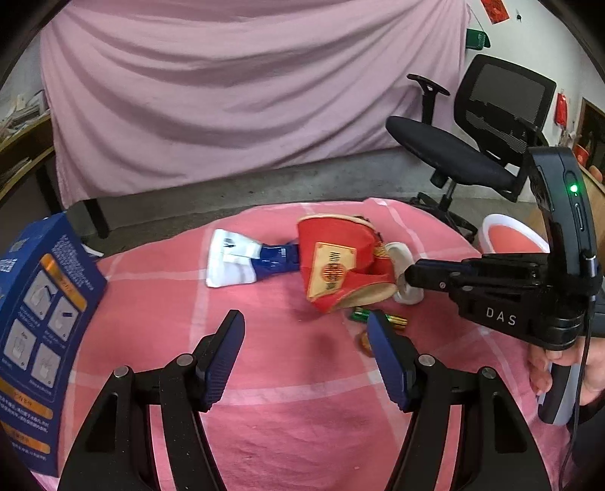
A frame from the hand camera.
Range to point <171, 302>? 14.7 centimetres
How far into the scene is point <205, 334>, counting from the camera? 13.2 centimetres
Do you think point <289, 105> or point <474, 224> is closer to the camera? point <289, 105>
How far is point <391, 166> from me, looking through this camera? 111.3 centimetres
